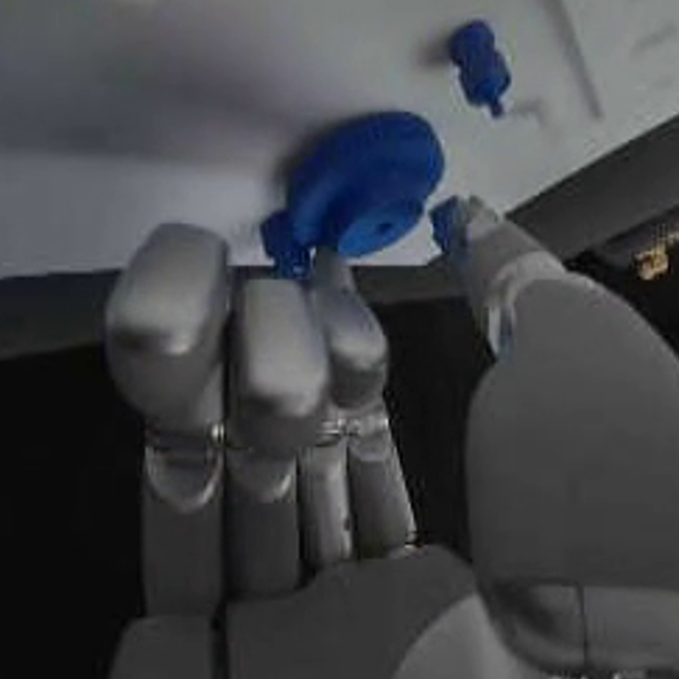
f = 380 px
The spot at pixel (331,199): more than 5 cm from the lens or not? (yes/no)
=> yes
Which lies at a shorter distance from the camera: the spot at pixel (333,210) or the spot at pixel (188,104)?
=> the spot at pixel (188,104)
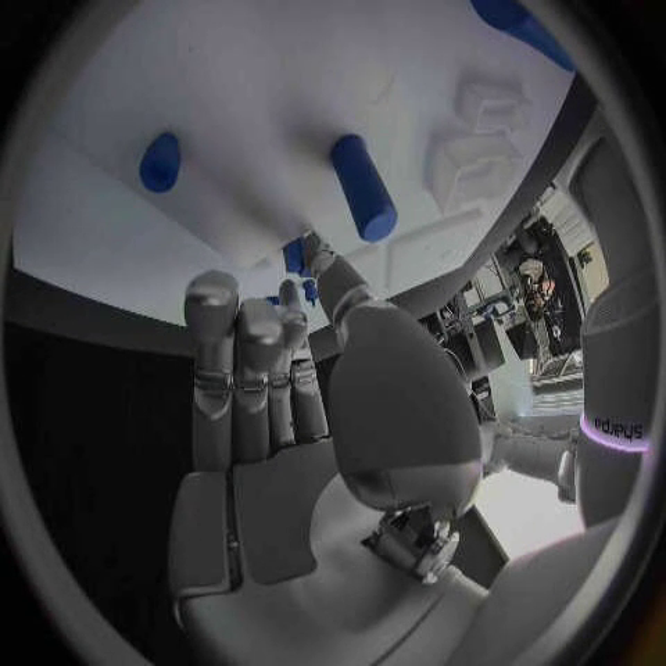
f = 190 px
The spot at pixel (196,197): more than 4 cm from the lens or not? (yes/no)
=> yes
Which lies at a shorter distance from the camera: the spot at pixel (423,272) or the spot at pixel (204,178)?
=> the spot at pixel (204,178)
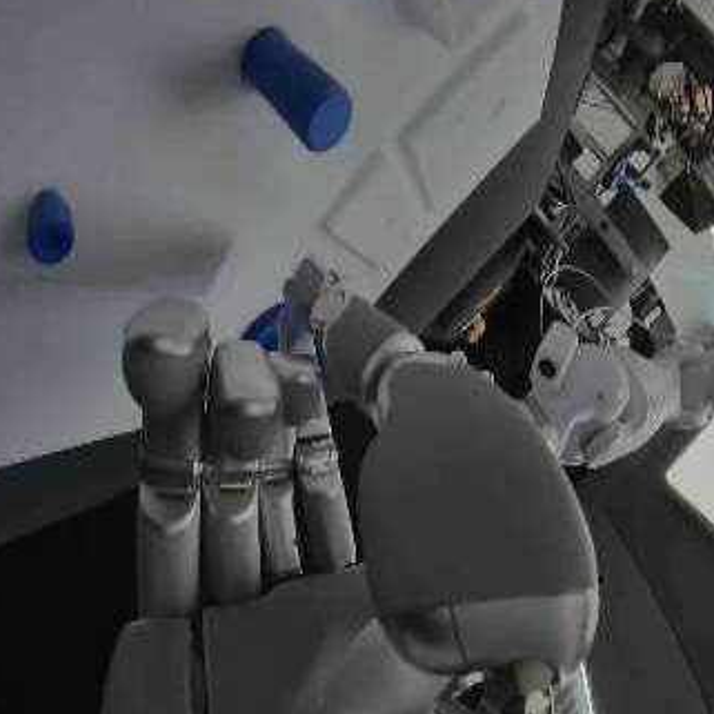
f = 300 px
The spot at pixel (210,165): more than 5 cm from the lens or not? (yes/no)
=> yes
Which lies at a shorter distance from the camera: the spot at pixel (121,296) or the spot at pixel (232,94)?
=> the spot at pixel (232,94)
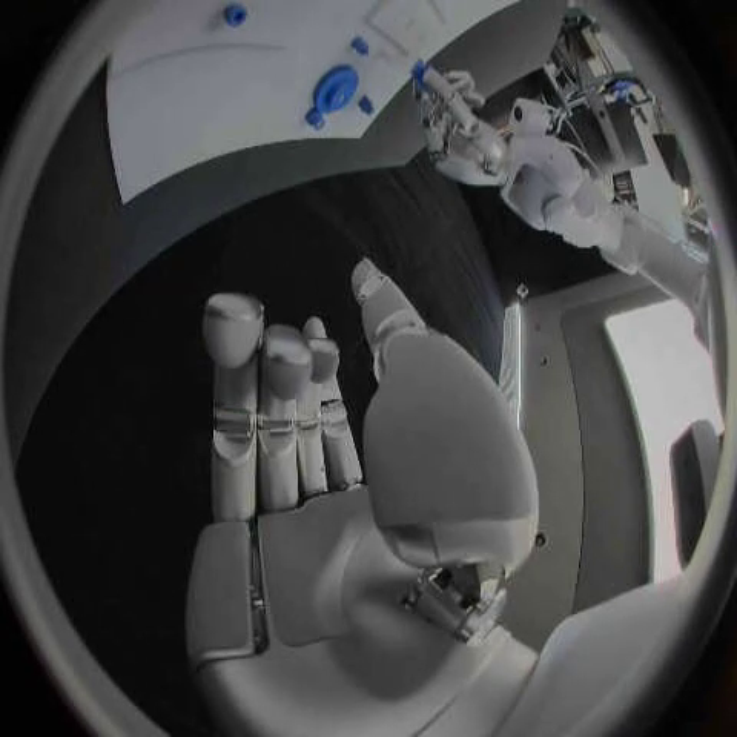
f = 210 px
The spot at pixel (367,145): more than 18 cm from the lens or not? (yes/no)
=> yes
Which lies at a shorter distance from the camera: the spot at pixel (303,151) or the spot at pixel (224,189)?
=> the spot at pixel (224,189)
